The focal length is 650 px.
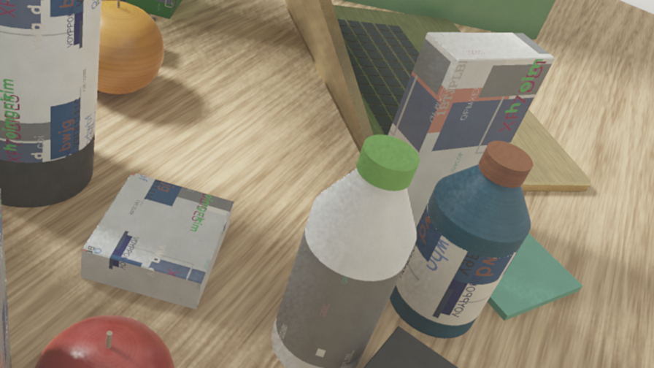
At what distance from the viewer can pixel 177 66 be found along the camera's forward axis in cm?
64.2

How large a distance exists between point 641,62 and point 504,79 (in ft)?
2.165

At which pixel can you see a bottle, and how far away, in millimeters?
(348, 260), 336 millimeters

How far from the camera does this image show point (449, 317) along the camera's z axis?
43.9 centimetres

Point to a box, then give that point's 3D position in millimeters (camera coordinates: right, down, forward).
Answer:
(465,101), at (97, -57, 454)

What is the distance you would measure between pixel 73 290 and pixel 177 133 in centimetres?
19.1

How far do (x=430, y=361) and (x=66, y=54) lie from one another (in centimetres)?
28.7

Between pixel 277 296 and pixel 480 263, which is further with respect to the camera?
pixel 277 296

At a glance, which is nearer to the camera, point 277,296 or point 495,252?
point 495,252

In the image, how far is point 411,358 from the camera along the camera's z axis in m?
0.390

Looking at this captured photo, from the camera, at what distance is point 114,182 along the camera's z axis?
1.607 ft

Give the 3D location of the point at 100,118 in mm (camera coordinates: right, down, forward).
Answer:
(-191, -55, 546)

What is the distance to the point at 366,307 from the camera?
0.360 metres

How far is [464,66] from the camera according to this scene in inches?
16.89

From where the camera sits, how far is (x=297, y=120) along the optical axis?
0.621 metres

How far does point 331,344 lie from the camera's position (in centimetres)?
37.6

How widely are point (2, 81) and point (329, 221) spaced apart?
215 millimetres

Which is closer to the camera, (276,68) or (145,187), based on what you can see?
(145,187)

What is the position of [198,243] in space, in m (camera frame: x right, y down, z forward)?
(-0.085, 0.039, 0.427)
